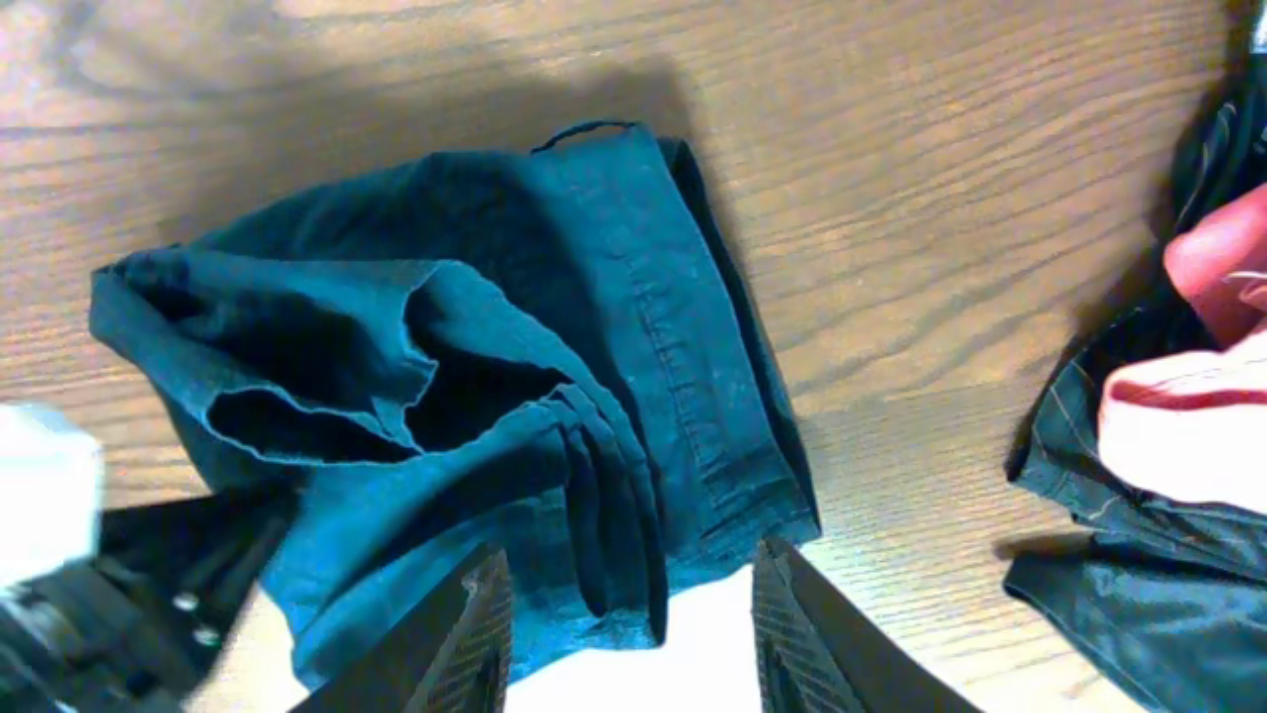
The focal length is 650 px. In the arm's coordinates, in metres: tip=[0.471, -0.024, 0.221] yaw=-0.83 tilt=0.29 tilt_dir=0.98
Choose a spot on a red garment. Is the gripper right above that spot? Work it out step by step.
Red garment: at (1184, 399)
Where the gripper would land: (662, 366)
Gap right in the picture ≈ 0.216 m
Gap up in the picture ≈ -0.007 m
Picture right, in the arm's axes = (cos(yaw), sin(yaw)) = (cos(-0.83), sin(-0.83)) = (0.675, -0.738)
Picture up, in the arm's axes = (-sin(yaw), cos(yaw)) = (0.738, 0.675)
Move = gap right * picture right + gap up * picture up = 0.216 * (0.675, -0.738) + (-0.007) * (0.738, 0.675) = (0.141, -0.164) m
Goal = tip + move = (0.471, -0.024) + (0.141, -0.164) = (0.612, -0.188) m
Length of the move = sqrt(0.141^2 + (-0.164)^2) = 0.216 m
Lined up (within 0.02 m)? 0.216 >= 0.02, so no
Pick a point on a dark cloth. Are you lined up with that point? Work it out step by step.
Dark cloth: at (468, 353)
Where the gripper would land: (662, 366)
Gap right in the picture ≈ -0.084 m
Gap up in the picture ≈ 0.008 m
Picture right, in the arm's axes = (cos(yaw), sin(yaw)) = (cos(-0.83), sin(-0.83)) = (0.675, -0.738)
Picture up, in the arm's axes = (-sin(yaw), cos(yaw)) = (0.738, 0.675)
Move = gap right * picture right + gap up * picture up = -0.084 * (0.675, -0.738) + 0.008 * (0.738, 0.675) = (-0.051, 0.067) m
Goal = tip + move = (0.471, -0.024) + (-0.051, 0.067) = (0.420, 0.043) m
Length of the move = sqrt((-0.051)^2 + 0.067^2) = 0.084 m
Lined up (within 0.02 m)? 0.084 >= 0.02, so no
